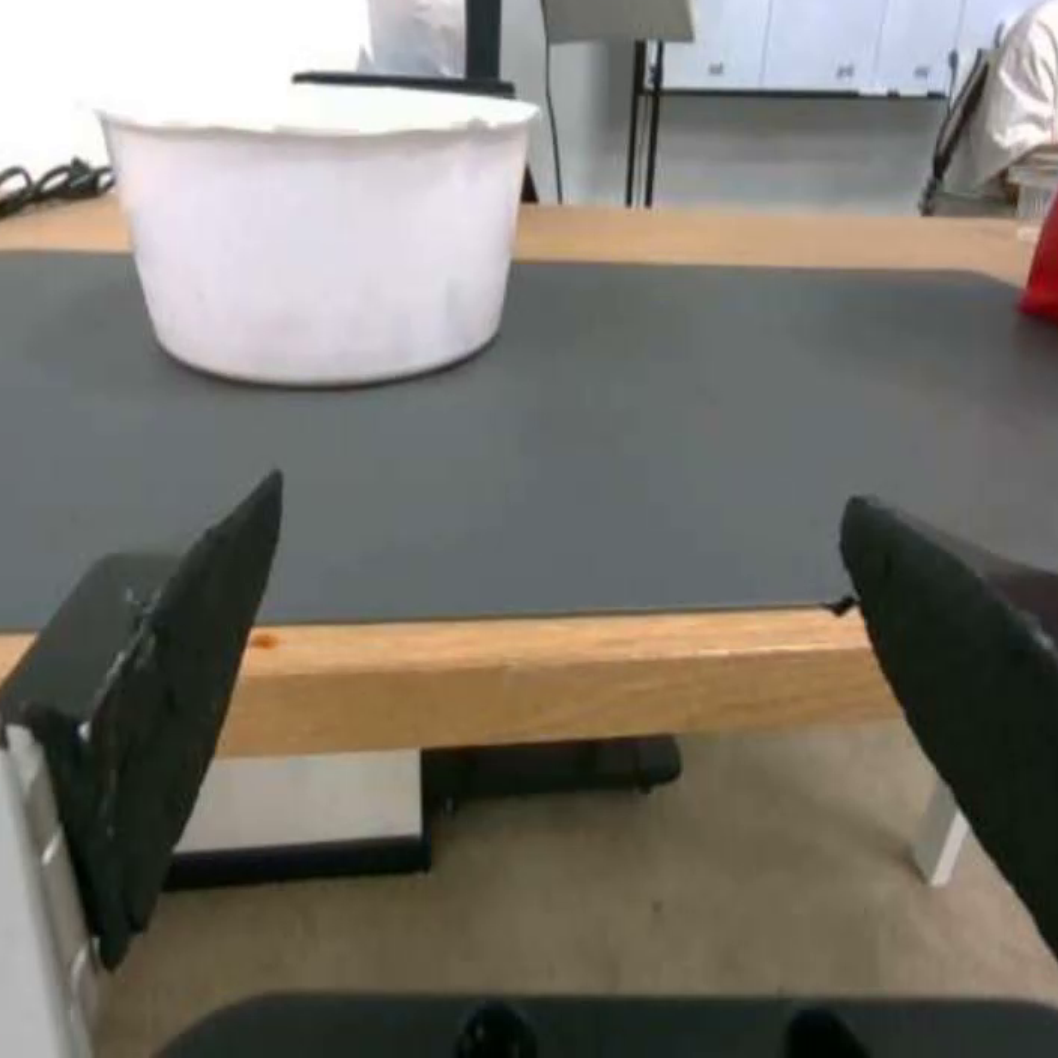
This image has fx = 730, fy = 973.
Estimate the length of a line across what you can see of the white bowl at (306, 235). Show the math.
Real span ≈ 18.4 cm
Opposite edges: (133, 235), (513, 235)
Span in the image = 513 - 133 = 380 px
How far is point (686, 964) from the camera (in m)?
1.047
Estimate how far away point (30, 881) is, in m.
0.065
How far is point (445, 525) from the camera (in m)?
0.269
